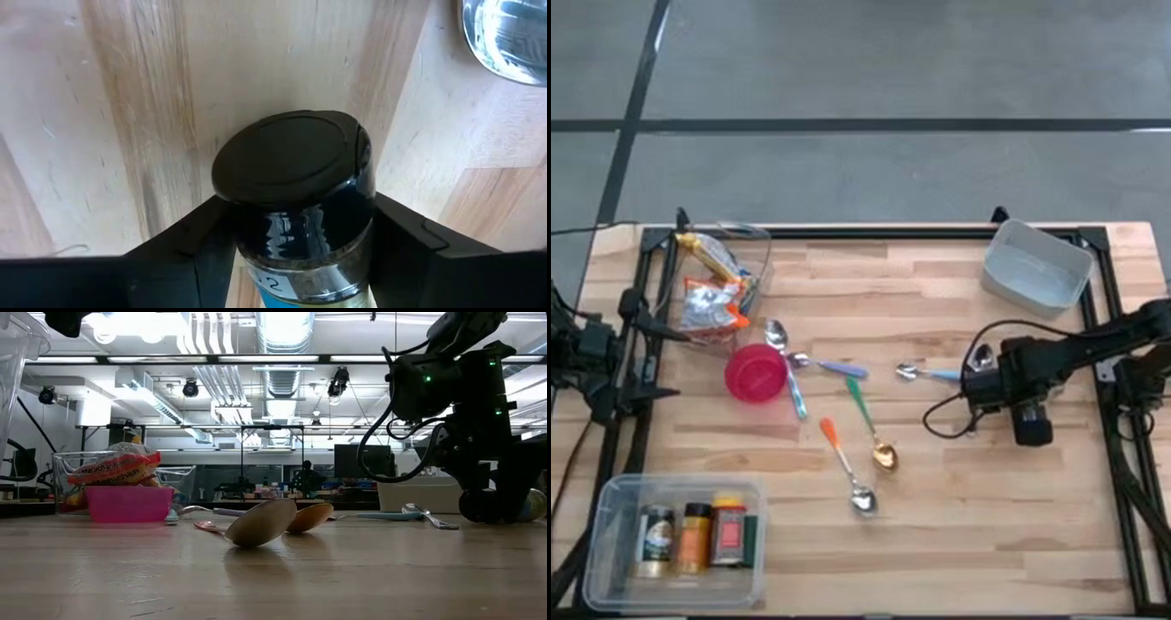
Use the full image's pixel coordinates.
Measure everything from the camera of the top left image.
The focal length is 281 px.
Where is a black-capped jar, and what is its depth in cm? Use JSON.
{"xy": [295, 217], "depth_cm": 6.4}
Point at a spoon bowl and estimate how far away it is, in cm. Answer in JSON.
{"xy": [506, 38], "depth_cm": 8.7}
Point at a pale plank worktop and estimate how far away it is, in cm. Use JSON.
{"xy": [129, 112], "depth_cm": 9.1}
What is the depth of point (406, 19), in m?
0.09
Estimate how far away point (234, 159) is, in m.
0.08
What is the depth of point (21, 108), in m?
0.09
